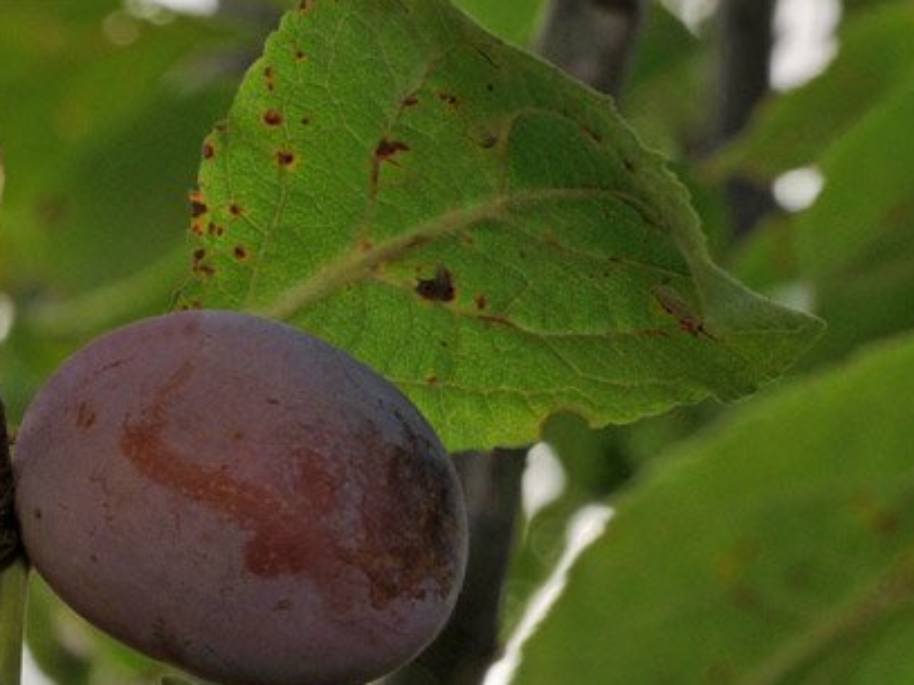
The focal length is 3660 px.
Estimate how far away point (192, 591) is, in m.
0.279
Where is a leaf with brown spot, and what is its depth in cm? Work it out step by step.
Location: (479, 216)
Endpoints: (241, 95), (762, 382)
Size in pixels = sqrt((762 - 241)**2 + (382 - 95)**2) = 595 px
True size ~ 4.9 cm
Depth = focal length * true size / size in pixels = 3660 * 4.9 / 595 = 30.1 cm
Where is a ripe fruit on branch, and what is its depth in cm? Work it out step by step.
Location: (241, 501)
Endpoints: (25, 416), (457, 591)
Size in pixels = sqrt((457 - 25)**2 + (591 - 416)**2) = 466 px
True size ~ 3.6 cm
Depth = focal length * true size / size in pixels = 3660 * 3.6 / 466 = 28.3 cm
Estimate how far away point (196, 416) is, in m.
0.277
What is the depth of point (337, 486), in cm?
28.2
